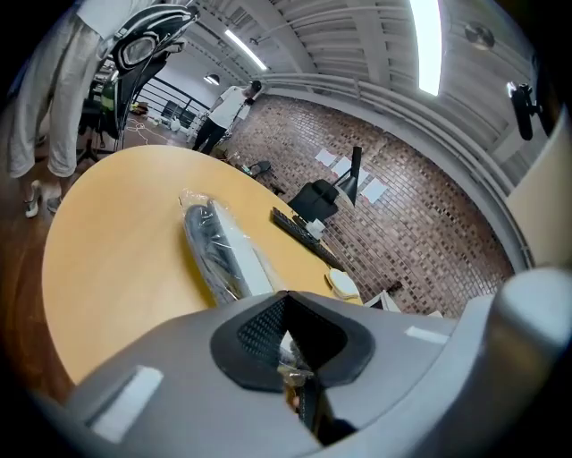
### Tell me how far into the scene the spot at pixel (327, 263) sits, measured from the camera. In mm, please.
561mm

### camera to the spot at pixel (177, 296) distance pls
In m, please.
0.121m

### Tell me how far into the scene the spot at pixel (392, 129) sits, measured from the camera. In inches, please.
54.1in

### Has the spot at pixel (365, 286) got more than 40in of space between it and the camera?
yes

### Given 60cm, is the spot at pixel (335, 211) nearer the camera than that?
no

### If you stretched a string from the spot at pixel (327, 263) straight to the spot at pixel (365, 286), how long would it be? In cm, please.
132.5cm

